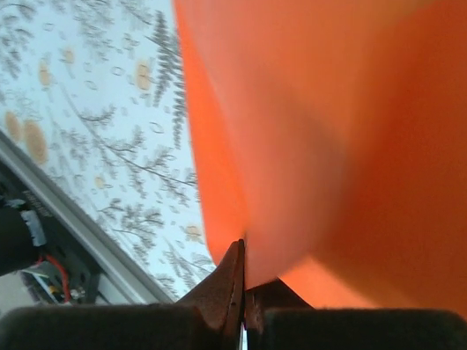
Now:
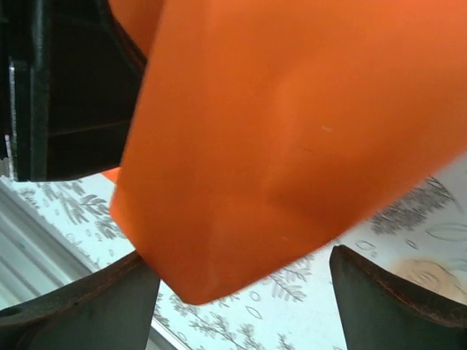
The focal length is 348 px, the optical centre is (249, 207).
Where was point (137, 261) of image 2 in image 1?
on the gripper
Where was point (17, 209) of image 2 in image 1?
[153, 293]
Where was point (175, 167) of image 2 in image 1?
moved
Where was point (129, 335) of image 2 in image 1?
on the gripper
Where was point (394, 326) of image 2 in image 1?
on the gripper
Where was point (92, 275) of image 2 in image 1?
on the gripper
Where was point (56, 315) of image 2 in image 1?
on the gripper
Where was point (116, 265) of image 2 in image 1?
on the gripper
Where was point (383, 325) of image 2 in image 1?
on the gripper
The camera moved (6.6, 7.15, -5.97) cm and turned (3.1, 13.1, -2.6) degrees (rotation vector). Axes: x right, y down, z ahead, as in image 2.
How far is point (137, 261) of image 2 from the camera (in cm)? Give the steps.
In image 1: it moves with the camera, so can't triangulate
Depth by eye ≈ 12.1 cm
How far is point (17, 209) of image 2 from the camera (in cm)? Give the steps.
In image 1: (153, 293)
Lens distortion: small
With the camera's turn undone = (153, 293) rotated by (-3.1, -13.1, 2.6) degrees = (53, 316)
Disparity in y = 316 - 209 = 107 px
Pixels from centre = 316 - 207 = 109 px
Depth = (focal length * move down - pixels from centre * move ahead) / disparity = (348 * 7.15 - 109 * (-5.97)) / 107 = (2488.2 - (-650.73)) / 107 = 3138.93 / 107 = 29.3 cm
